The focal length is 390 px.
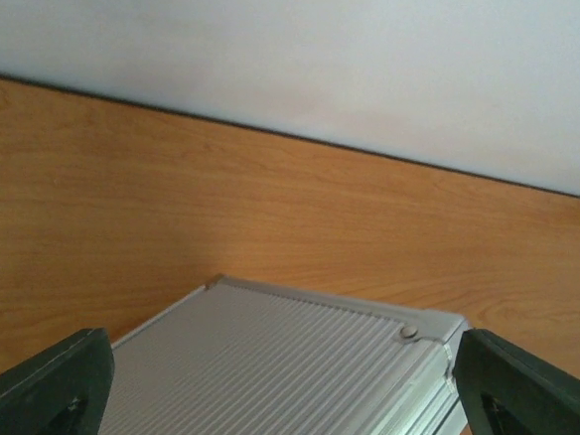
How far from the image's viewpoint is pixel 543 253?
0.603 meters

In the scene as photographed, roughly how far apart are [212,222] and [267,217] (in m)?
0.058

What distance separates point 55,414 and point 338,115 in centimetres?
35.7

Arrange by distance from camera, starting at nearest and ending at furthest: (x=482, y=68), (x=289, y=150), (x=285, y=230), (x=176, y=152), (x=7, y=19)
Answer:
1. (x=7, y=19)
2. (x=482, y=68)
3. (x=176, y=152)
4. (x=285, y=230)
5. (x=289, y=150)

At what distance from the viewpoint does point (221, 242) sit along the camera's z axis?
1.168ft

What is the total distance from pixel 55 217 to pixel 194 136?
0.140m

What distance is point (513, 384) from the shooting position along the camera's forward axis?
7.4 cm

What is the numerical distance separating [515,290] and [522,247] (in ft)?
0.237

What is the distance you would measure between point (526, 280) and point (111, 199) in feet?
1.835

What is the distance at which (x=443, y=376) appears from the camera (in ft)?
0.418

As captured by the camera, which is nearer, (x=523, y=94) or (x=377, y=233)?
(x=523, y=94)

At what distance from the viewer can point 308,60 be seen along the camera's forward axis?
0.979 ft

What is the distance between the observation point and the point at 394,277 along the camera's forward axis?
0.446 metres

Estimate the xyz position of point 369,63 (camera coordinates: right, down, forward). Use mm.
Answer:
(63, -121, 304)

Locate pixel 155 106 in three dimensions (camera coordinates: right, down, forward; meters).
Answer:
(-0.126, -0.104, 0.359)

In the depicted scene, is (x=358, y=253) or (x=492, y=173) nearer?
(x=358, y=253)

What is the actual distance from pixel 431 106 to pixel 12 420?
38.8cm

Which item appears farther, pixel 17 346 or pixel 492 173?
pixel 492 173

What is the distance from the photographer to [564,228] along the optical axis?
0.649m

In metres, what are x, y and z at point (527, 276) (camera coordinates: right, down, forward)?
(0.346, 0.086, 0.569)

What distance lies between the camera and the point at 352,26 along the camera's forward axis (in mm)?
263

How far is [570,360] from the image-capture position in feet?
1.870

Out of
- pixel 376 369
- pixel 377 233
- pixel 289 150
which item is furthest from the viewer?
pixel 377 233
